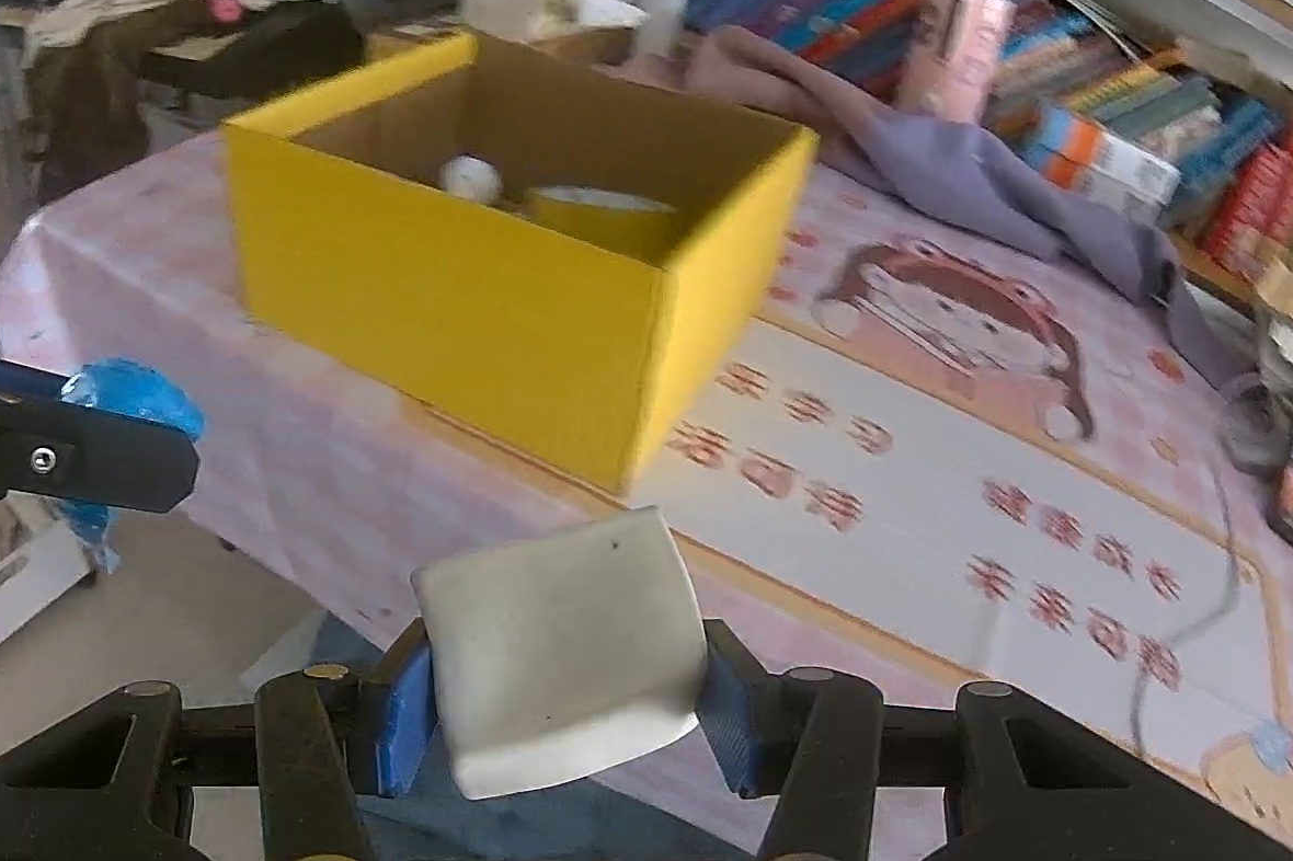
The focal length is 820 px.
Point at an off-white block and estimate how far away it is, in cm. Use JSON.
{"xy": [560, 657], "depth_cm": 12.4}
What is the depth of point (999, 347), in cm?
50.3
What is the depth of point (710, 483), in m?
0.375
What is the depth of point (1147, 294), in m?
0.602
